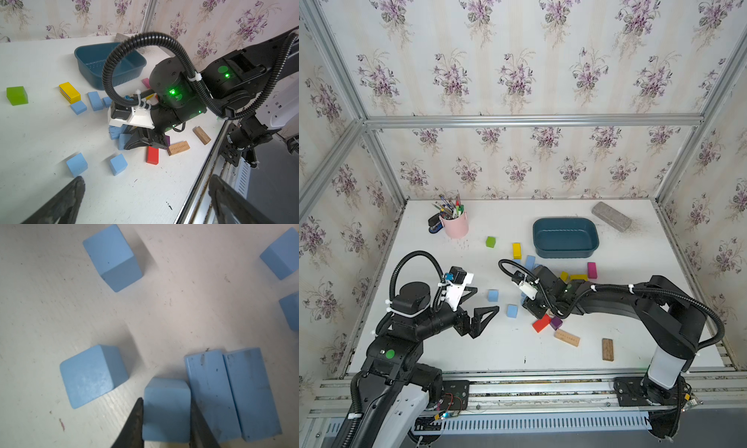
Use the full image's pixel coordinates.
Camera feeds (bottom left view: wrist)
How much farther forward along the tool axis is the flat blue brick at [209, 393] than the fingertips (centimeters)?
1.0 centimeters
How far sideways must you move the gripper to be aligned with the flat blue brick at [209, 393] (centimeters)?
3.1 centimeters right
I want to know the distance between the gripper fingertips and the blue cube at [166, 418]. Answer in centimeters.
1.2 centimeters
